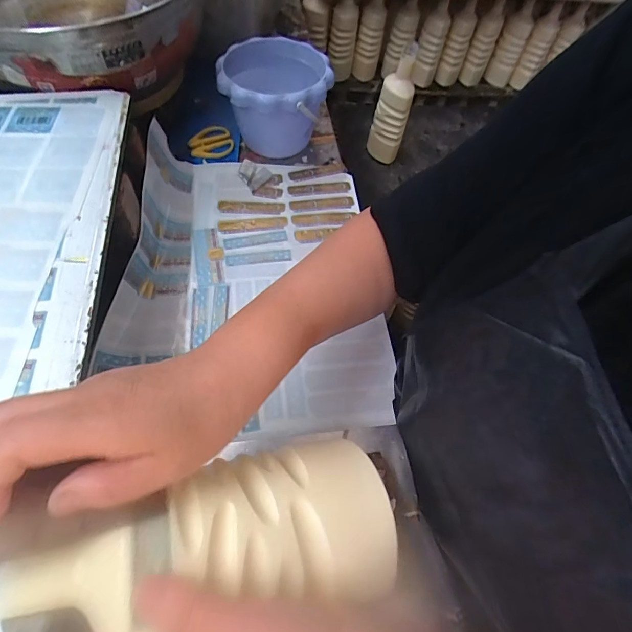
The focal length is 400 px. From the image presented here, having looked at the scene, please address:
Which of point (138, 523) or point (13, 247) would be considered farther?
point (13, 247)

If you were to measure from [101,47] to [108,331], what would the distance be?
0.994 ft

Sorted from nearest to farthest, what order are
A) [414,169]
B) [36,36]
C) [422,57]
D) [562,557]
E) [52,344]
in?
[562,557] < [52,344] < [36,36] < [414,169] < [422,57]

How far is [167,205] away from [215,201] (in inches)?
2.85

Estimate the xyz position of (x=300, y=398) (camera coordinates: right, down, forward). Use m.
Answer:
(-0.017, 0.088, 0.420)

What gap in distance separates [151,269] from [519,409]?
0.418m

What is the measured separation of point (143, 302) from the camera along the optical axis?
1.509 ft

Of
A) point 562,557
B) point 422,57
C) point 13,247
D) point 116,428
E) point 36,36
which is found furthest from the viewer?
point 422,57

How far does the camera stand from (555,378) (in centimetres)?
21.3

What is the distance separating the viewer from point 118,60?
43.6cm

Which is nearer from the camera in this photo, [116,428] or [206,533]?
[116,428]

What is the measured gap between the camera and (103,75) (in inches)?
17.21

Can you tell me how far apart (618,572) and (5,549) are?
0.958ft

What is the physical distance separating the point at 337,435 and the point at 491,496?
0.187 metres

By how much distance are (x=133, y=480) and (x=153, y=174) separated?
16.29 inches

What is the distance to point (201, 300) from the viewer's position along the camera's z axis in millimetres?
477

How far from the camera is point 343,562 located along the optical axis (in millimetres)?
233

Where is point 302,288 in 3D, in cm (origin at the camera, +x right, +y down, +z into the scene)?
(-1.0, -2.1, 29.5)

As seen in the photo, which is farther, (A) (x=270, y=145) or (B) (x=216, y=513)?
(A) (x=270, y=145)

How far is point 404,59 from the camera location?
2.825ft

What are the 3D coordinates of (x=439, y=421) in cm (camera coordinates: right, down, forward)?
(8.6, 7.3, 27.3)

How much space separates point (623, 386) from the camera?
0.632ft

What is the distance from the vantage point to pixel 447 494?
27.5 cm
